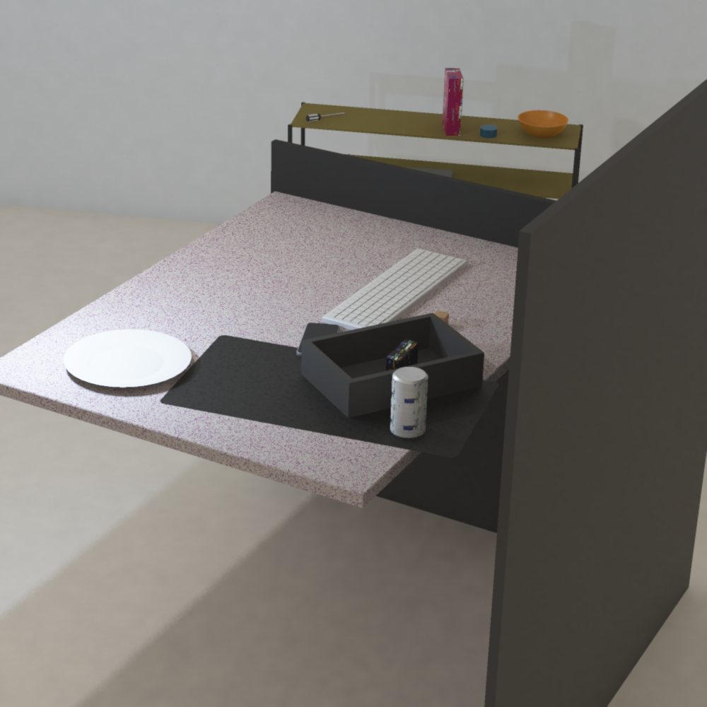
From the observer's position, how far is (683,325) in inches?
145.37

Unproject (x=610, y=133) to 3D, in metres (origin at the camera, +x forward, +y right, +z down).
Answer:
(5.874, 0.846, -0.723)

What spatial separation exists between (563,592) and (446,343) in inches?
21.98

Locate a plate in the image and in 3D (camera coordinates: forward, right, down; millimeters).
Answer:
[127,358], at (3590, -454, 9)

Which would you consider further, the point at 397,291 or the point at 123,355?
the point at 397,291

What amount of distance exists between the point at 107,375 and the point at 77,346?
0.411 ft

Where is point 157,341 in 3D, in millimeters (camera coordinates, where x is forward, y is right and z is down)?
(3642, -400, -24)

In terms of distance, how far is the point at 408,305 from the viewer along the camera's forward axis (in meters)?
3.826

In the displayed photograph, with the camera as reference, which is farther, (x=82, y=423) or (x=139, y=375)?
(x=82, y=423)

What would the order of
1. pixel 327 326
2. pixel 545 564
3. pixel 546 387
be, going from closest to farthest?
pixel 546 387 < pixel 545 564 < pixel 327 326

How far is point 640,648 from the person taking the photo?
4.035 m

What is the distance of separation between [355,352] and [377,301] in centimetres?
27.7

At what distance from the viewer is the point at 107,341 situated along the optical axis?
364.0 cm

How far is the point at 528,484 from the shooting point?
3.051 m

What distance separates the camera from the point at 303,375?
3.546m

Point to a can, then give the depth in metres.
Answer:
(408, 402), 3.293 metres

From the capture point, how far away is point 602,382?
328.9cm

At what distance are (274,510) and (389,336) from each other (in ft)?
3.606

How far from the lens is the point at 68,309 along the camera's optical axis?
18.391ft
